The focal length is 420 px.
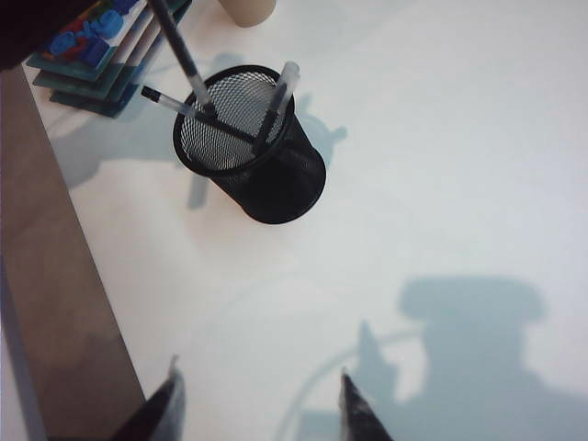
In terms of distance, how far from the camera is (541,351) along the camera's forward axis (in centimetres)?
26.2

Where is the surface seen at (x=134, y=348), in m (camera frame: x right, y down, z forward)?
(-0.138, 0.108, 0.351)

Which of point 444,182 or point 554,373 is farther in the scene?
point 444,182

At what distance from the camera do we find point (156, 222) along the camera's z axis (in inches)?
15.58

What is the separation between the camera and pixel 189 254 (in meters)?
0.37

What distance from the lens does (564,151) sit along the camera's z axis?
1.001ft

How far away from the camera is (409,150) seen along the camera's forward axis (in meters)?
0.34

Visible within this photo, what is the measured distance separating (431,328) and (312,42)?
299 millimetres

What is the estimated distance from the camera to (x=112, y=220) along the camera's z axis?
413 mm

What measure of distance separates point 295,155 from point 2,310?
0.36 metres

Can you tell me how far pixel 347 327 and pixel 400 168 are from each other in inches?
5.27

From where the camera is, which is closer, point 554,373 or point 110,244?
point 554,373

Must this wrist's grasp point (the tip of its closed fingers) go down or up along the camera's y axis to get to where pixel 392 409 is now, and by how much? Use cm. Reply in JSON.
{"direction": "down", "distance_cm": 8.7}

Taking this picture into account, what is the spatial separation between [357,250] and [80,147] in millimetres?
342

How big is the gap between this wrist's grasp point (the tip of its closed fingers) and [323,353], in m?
0.22

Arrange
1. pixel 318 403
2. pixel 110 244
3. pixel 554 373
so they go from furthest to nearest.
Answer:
pixel 110 244, pixel 318 403, pixel 554 373

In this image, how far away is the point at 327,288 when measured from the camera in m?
0.32

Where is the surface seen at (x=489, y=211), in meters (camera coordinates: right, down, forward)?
(0.138, -0.005, 0.305)

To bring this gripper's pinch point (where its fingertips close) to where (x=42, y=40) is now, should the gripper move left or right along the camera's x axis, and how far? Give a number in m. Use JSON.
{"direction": "left", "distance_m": 0.113}

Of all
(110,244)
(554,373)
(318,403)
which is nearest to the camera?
(554,373)

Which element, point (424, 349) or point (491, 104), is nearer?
point (424, 349)

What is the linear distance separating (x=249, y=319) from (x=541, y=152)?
253 millimetres

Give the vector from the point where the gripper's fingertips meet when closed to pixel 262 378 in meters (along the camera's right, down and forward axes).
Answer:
(-0.018, 0.081, 0.213)

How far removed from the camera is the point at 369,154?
35.4cm

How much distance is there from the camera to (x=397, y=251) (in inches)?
12.37

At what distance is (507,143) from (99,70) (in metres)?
0.40

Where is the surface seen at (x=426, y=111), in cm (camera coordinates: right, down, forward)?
(10.7, -9.1, 35.3)
